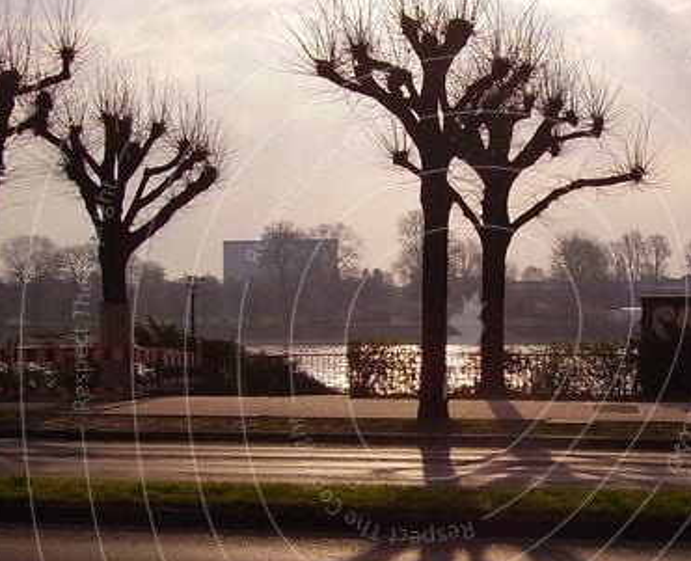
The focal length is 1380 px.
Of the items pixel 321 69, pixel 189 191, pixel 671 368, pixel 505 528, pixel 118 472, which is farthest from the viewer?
pixel 189 191

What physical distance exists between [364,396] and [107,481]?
65.6 feet

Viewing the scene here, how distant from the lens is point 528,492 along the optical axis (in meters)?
14.1

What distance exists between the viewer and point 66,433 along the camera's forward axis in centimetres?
2661

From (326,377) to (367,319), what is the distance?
24.4ft

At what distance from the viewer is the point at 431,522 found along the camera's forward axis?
1278 centimetres

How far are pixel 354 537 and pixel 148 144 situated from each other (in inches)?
1047

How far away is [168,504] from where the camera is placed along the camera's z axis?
13.6 meters

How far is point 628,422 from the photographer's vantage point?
25942 millimetres

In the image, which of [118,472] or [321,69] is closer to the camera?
[118,472]

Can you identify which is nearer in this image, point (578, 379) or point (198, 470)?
point (198, 470)

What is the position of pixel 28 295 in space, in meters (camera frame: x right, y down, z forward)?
(-9.56, 0.49, 42.94)

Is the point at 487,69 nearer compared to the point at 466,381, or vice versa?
the point at 487,69

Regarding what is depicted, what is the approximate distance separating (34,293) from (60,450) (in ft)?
68.9

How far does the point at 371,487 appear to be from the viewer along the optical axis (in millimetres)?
14925

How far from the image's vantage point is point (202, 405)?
31649mm

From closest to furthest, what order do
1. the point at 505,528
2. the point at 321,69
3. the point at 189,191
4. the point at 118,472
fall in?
the point at 505,528 < the point at 118,472 < the point at 321,69 < the point at 189,191

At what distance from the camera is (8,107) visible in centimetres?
3056

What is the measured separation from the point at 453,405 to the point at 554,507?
18.4m

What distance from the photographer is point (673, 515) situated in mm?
12648

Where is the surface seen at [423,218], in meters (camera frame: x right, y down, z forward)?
(1.47, -1.14, 25.97)

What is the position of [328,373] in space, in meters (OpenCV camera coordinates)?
(-0.45, 2.52, 37.40)

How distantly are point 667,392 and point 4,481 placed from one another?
19.7m
